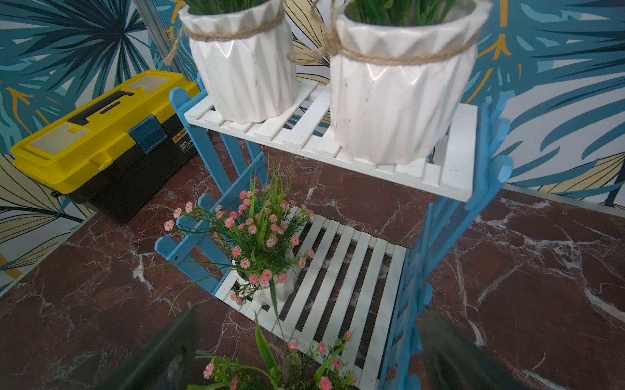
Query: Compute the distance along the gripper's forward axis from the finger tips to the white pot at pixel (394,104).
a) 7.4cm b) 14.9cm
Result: a)
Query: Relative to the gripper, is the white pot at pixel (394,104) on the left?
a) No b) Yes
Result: a)
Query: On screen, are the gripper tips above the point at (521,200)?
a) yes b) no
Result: b)
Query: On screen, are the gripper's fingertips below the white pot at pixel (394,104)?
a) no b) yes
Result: b)
